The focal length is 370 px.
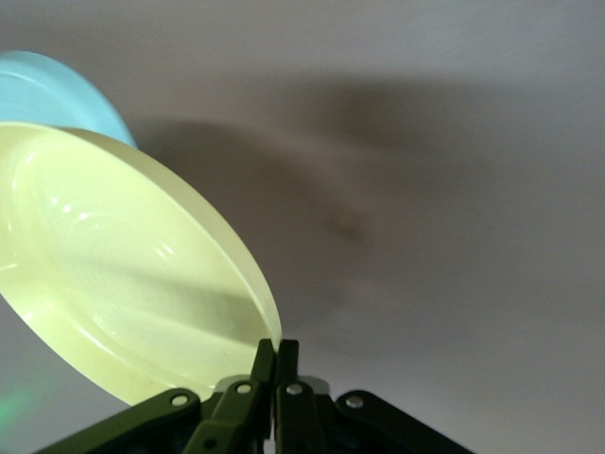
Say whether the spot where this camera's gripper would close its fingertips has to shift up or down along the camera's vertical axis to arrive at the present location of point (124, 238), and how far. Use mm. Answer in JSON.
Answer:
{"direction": "up", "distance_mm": 55}

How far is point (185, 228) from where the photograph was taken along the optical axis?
149mm

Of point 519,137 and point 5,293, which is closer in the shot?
point 5,293

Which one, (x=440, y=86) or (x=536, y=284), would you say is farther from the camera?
(x=536, y=284)

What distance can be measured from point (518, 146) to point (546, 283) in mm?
96

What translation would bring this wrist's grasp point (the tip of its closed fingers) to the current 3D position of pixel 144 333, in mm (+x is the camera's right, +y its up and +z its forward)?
(-75, 4, 31)

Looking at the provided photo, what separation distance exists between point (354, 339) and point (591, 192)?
0.193 m

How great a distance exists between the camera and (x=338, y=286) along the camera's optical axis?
0.288m

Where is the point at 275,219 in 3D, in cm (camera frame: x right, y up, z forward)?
(-2.2, 0.7, 28.1)

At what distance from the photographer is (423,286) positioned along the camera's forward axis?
267mm

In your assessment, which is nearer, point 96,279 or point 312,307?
point 96,279

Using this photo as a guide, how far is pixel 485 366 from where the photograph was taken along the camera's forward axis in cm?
28.0

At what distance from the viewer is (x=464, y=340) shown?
0.276 meters

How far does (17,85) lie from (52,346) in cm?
21.2

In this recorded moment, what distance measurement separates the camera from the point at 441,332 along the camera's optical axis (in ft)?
0.915

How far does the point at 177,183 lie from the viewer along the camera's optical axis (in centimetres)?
13.3

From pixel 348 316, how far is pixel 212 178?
15.4 cm

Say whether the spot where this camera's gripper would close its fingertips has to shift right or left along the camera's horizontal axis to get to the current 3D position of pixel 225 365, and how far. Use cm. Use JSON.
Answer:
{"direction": "left", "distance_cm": 3.0}

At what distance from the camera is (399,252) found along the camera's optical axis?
0.859 ft

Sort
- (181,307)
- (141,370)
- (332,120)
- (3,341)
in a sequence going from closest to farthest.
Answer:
(181,307) → (141,370) → (332,120) → (3,341)

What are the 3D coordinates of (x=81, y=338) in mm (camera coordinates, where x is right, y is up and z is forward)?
(-122, -60, 199)

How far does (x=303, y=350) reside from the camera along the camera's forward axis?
32.6cm

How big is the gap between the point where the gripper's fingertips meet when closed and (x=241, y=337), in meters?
0.023

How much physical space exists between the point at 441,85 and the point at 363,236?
0.363ft

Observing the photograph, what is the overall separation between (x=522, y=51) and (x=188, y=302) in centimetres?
21.7

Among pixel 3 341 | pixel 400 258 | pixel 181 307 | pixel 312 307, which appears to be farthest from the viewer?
pixel 3 341

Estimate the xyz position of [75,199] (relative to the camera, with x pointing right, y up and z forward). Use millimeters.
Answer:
(-102, 13, 161)
